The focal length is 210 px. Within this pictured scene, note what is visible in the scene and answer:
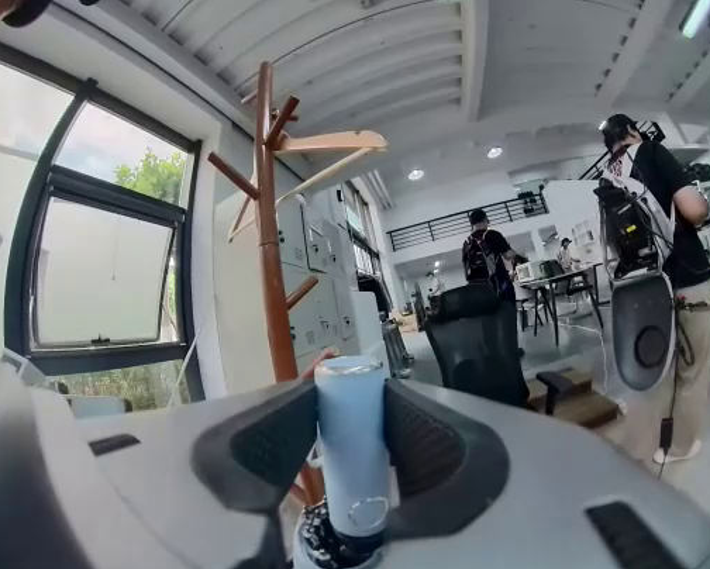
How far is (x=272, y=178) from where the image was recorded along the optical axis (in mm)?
300

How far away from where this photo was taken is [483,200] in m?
5.263

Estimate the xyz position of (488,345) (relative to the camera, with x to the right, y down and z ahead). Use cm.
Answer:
(69.9, 32.7, 100.3)

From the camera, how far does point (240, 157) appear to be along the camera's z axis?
131.7 centimetres

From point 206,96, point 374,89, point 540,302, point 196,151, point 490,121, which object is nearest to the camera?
point 206,96

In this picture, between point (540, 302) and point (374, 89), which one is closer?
point (374, 89)

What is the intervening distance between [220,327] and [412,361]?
2393mm

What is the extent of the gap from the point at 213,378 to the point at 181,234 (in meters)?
0.891

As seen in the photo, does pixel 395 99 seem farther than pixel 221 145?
Yes

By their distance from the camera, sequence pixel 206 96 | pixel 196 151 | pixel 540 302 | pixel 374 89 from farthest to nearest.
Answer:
pixel 540 302 → pixel 374 89 → pixel 196 151 → pixel 206 96

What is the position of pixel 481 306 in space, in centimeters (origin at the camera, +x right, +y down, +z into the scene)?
(67.7, 12.2, 105.1)

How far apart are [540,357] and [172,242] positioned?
3.395 meters

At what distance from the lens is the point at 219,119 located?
1.120m

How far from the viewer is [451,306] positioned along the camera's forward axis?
111.5cm

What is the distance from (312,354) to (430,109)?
93.94 inches

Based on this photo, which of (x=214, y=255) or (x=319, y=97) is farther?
(x=319, y=97)

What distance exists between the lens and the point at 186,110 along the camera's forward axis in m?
0.933

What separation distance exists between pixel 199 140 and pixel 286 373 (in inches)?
75.17

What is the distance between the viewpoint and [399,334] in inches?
113.56

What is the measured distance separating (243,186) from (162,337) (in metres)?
1.480

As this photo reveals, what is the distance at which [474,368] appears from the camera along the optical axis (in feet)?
3.296

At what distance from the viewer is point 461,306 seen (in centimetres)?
109.2

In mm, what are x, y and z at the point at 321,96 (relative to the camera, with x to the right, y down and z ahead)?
(-269, -1566, 1395)
